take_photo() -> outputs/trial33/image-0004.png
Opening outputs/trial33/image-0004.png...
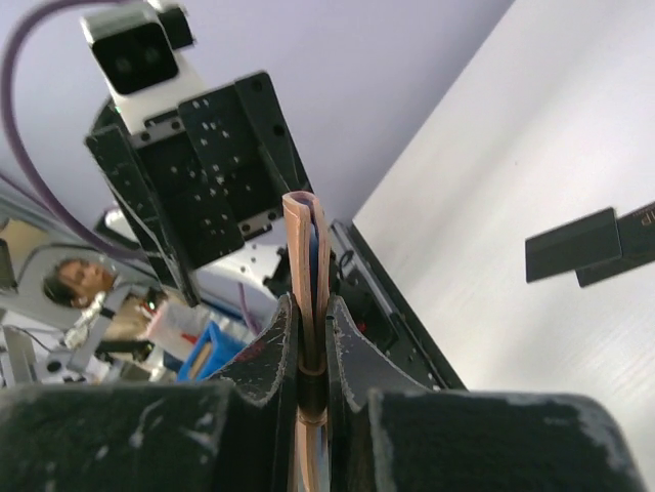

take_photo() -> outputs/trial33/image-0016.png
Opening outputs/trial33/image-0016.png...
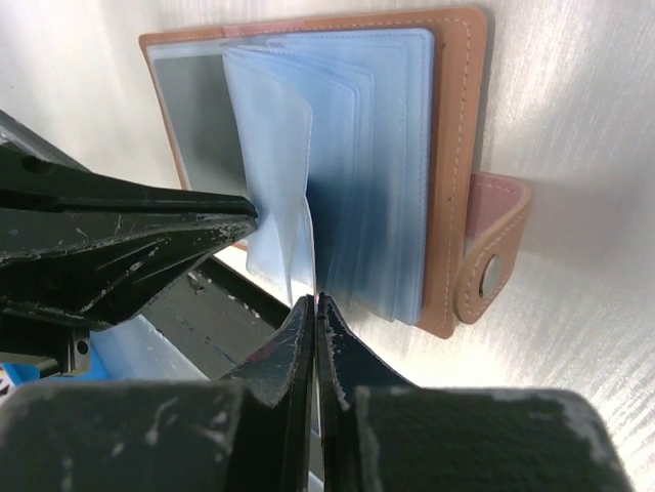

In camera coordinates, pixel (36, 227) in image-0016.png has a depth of 0.130 m.
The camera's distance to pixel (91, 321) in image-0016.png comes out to 0.169 m.
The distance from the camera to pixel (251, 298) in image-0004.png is 0.917 m.
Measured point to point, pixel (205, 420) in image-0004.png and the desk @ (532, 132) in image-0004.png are 0.544 m apart.
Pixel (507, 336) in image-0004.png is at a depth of 0.378 m.
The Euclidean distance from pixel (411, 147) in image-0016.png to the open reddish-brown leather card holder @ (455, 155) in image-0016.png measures 0.013 m.
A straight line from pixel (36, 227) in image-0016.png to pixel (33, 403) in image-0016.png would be 0.122 m long.
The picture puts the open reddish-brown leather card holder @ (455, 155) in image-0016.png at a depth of 0.110 m.
